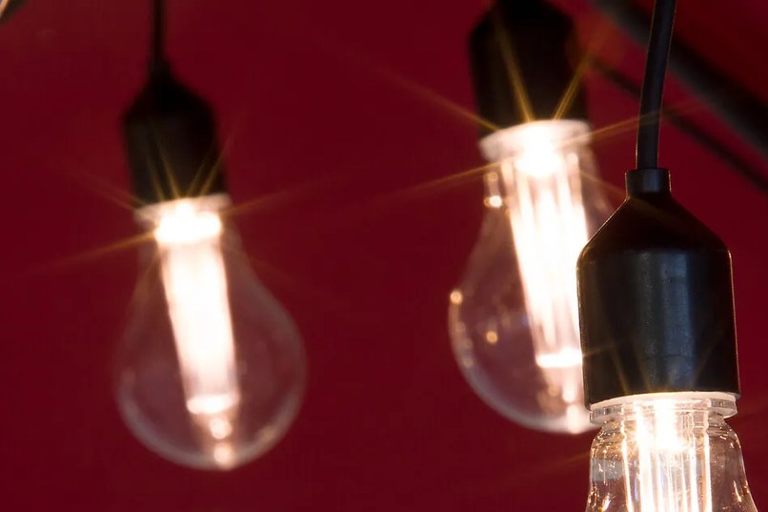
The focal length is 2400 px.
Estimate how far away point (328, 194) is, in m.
0.98
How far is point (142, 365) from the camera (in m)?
0.74
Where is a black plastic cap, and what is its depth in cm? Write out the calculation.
Location: (655, 299)
Edges: (645, 169), (663, 391)
Size in pixels = sqrt((663 - 645)^2 + (391 - 169)^2) = 223 px
Physical size: about 4.4 cm
Depth = focal length * physical size / size in pixels = 2400 * 4.4 / 223 = 47.4 cm
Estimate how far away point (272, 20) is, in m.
0.95
